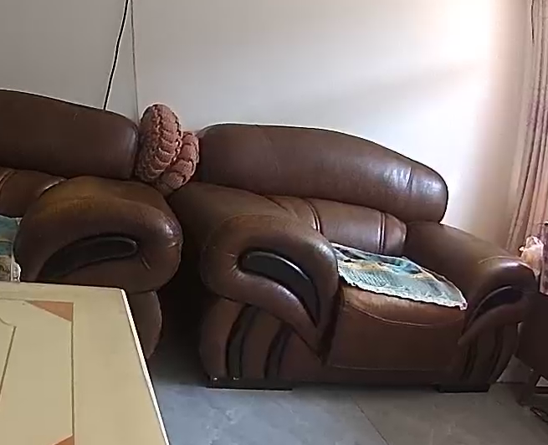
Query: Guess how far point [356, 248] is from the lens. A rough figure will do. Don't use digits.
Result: two hundred twenty-seven centimetres
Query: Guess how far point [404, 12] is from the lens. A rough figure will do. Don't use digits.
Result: two hundred sixty-three centimetres
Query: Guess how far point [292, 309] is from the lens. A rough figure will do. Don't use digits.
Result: one hundred sixty-eight centimetres
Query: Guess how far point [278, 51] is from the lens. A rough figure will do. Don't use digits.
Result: two hundred forty-two centimetres
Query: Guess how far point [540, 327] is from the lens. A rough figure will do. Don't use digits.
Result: two hundred eleven centimetres
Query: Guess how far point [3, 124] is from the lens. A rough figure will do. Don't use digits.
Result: one hundred eighty-one centimetres
